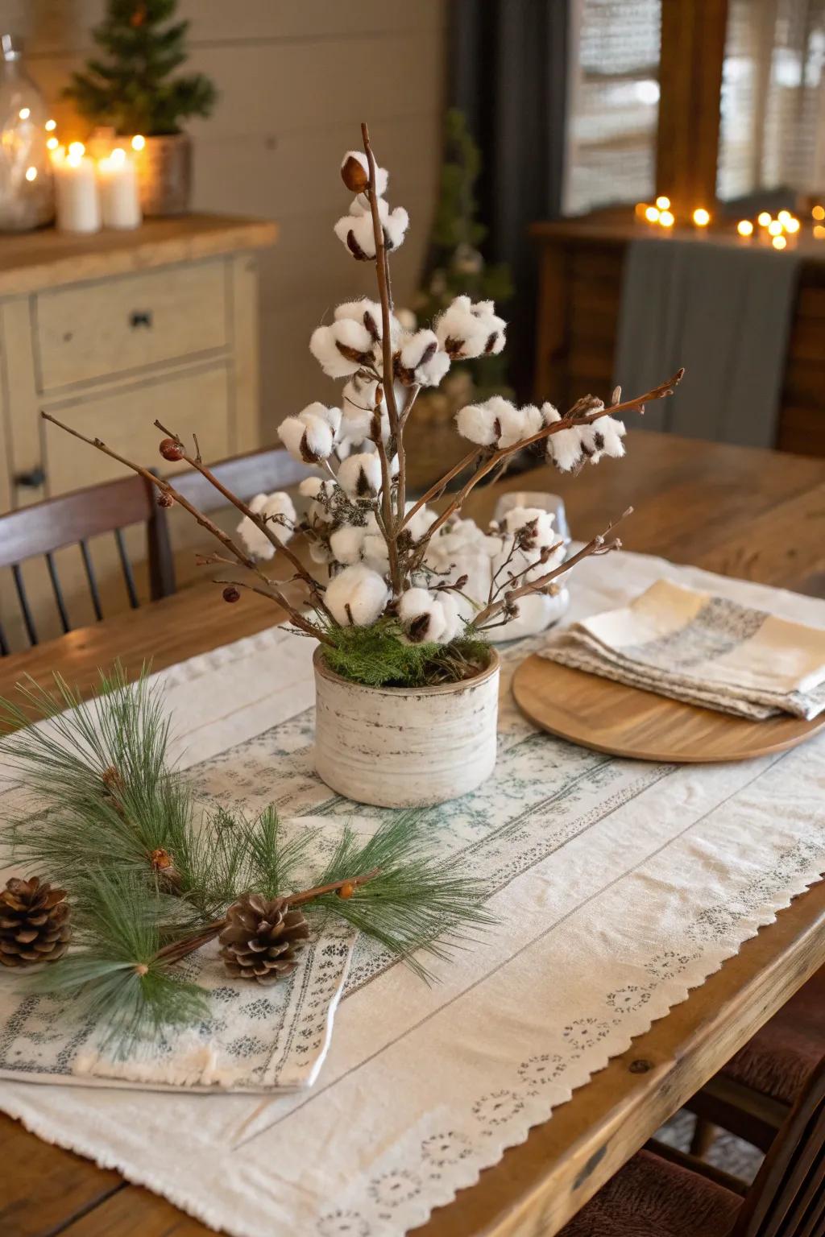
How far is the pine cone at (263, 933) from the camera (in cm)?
95.0
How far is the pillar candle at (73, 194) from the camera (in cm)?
275.4
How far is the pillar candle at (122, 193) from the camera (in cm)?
281.6
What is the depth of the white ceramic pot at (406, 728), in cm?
116.4
